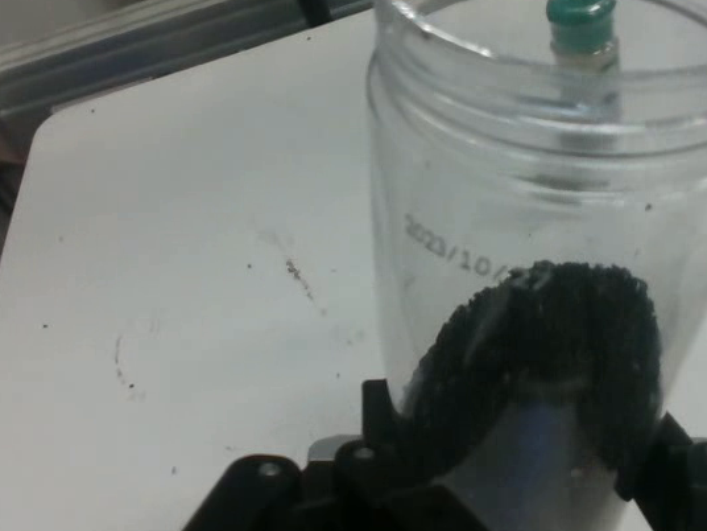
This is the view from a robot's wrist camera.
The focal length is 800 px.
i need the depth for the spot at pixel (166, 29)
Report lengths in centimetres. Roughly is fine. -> 88 cm
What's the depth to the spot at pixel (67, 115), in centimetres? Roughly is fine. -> 70 cm
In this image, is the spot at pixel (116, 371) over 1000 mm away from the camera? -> No
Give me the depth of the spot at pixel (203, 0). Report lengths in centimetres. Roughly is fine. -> 88 cm
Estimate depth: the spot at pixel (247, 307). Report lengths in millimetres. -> 481 mm
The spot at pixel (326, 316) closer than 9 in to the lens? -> No
